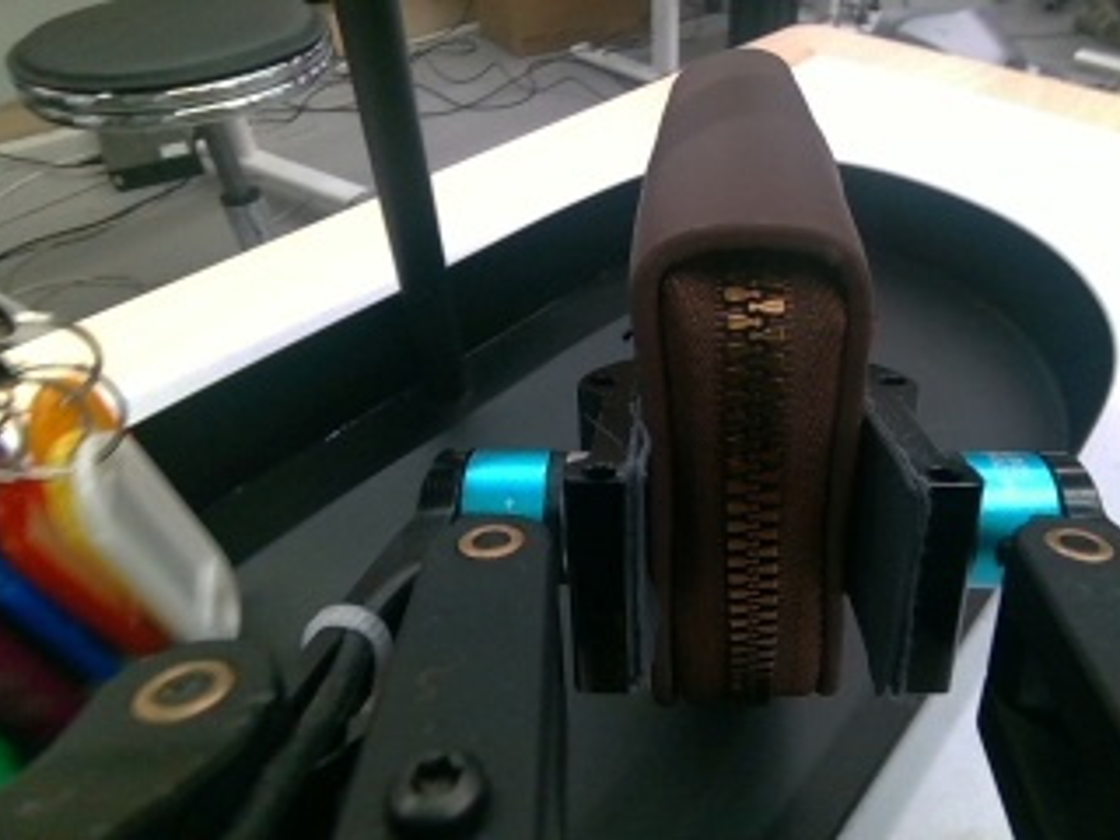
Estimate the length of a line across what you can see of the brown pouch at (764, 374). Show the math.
True span ≈ 2.5 cm
Edges: (638, 374), (862, 374)
Apparent span = 862 - 638 = 224 px
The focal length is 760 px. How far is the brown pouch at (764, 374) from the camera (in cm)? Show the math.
Depth = focal length × true span / apparent span = 760 × 2.5 / 224 = 8.5 cm
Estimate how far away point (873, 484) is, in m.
0.090
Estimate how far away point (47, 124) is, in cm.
178.8
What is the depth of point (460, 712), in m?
0.053
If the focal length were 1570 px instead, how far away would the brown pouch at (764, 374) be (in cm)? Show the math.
Depth = focal length × true span / apparent span = 1570 × 2.5 / 224 = 17.5 cm
